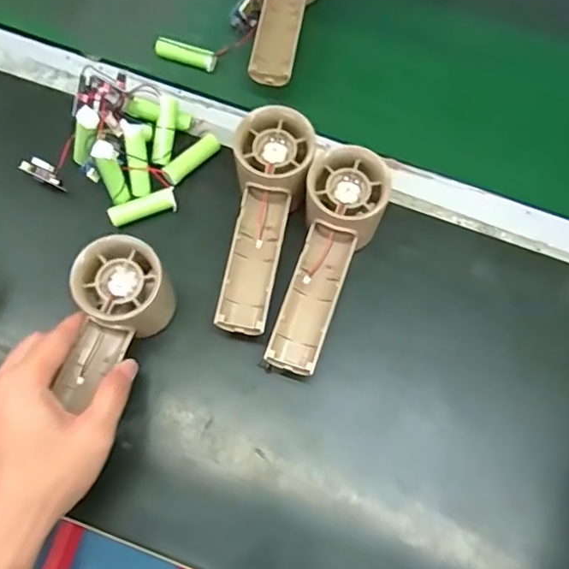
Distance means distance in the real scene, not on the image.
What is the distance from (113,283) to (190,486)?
0.145 meters

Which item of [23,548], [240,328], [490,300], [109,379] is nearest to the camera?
[23,548]

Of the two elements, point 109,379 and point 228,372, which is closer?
point 109,379

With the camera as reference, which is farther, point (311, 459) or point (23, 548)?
point (311, 459)

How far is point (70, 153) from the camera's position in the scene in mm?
418

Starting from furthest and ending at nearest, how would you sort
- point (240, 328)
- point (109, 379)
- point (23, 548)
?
point (240, 328)
point (109, 379)
point (23, 548)

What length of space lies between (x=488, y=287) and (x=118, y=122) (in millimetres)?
301

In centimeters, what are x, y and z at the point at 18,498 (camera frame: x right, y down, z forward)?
(-14.1, 11.4, 26.1)

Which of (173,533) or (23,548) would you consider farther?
(173,533)

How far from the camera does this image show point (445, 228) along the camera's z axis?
1.357ft

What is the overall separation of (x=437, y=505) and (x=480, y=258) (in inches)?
7.50

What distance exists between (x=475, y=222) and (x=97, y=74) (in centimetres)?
30.7

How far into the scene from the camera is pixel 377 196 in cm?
36.7

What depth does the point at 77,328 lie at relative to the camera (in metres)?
0.338

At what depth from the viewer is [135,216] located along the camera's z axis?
0.405 m

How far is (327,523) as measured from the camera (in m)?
0.329

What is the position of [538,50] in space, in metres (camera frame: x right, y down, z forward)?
(0.256, -0.229, 0.554)

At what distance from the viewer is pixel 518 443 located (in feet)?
1.152

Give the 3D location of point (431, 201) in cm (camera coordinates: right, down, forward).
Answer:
(11.7, -6.3, 42.0)

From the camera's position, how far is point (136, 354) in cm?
35.0

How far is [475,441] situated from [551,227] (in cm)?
18.4

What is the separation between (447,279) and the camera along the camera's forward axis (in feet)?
1.311

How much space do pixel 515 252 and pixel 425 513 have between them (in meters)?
0.213
